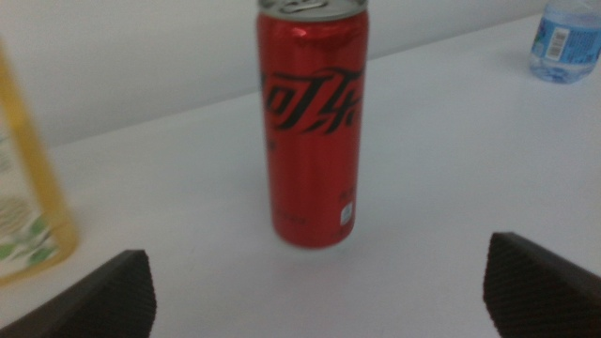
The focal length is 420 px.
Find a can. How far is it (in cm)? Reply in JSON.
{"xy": [312, 131], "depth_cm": 21.6}
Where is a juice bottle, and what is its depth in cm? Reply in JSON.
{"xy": [23, 207], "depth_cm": 24.2}
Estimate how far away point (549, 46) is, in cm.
44.6
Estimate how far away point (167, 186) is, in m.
0.342
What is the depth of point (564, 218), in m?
0.297
